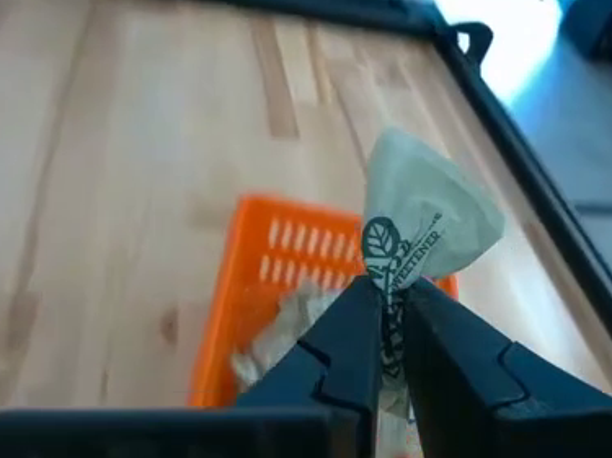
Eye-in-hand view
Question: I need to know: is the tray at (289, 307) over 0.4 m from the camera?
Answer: Nope

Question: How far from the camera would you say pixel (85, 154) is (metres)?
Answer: 0.343 m

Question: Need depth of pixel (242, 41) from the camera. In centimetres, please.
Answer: 49.0 cm

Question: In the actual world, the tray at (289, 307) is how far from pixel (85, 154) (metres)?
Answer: 0.169 m

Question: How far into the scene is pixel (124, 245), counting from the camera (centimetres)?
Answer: 30.1 cm

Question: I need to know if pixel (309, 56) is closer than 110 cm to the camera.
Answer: Yep

